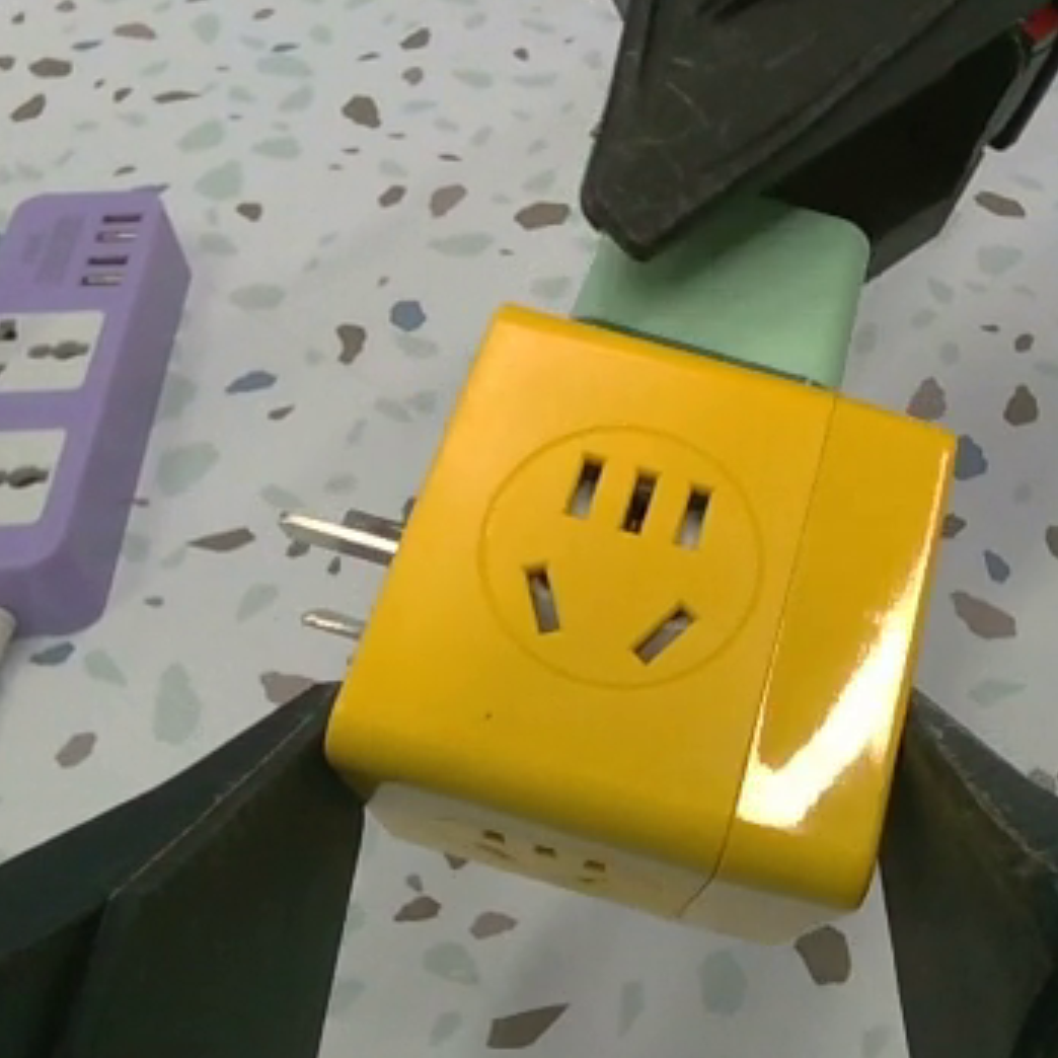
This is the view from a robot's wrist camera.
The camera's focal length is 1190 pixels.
The side of the image the yellow adapter must move toward to reach the purple power strip is the left.
The purple power strip is the target; the vertical direction the yellow adapter needs to travel in the image is up.
With the yellow adapter as reference, camera depth of the purple power strip: farther.
